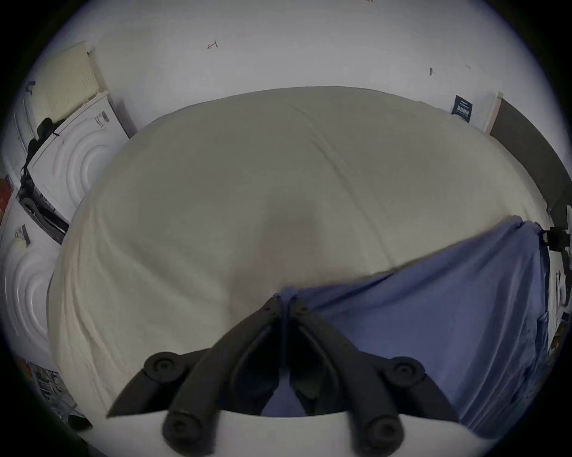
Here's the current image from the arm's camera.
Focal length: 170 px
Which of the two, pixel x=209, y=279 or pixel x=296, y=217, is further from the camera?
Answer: Pixel x=296, y=217, it's more distant.
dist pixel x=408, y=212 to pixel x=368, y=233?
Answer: I get 0.061 m.
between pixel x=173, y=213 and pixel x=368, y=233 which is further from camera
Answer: That's pixel x=173, y=213.
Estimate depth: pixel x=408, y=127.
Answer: I'd estimate 0.272 m.
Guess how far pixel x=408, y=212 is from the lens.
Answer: Around 0.151 m.
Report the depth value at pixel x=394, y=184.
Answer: Pixel x=394, y=184 sits about 0.173 m away.
